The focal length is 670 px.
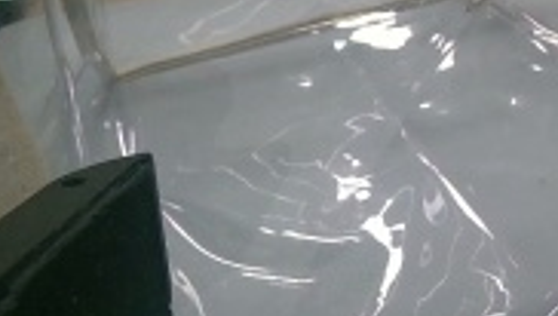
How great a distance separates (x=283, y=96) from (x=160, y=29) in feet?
0.36

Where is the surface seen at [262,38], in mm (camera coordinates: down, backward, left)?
(-59, -337, 6)

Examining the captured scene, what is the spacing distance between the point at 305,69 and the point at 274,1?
0.295 feet

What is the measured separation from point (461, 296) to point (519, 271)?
19mm

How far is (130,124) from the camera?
292 mm

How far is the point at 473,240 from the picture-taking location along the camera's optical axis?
0.641ft

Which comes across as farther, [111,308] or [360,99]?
[360,99]

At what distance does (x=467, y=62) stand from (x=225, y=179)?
124 mm

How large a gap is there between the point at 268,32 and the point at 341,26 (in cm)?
3.7

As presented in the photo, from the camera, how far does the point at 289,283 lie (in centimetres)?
19.5

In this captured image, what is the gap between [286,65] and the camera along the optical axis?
0.31m

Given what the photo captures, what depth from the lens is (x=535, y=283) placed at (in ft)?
0.58

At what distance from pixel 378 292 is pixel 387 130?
86 millimetres

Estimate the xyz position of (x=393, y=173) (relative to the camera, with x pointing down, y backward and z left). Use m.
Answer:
(0.005, -0.230, -0.041)

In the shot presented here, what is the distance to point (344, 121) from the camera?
0.27m

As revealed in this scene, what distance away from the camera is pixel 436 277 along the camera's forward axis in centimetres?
18.6

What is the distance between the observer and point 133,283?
8.4cm

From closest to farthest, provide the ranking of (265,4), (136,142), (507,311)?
(507,311) < (136,142) < (265,4)

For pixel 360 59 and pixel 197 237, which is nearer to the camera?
pixel 197 237

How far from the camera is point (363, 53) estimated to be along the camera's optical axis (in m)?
0.32

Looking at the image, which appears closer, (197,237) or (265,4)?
(197,237)

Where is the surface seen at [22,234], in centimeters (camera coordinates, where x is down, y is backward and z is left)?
(0.8, -7.3, 2.5)

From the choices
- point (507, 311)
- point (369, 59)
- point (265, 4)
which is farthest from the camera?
point (265, 4)
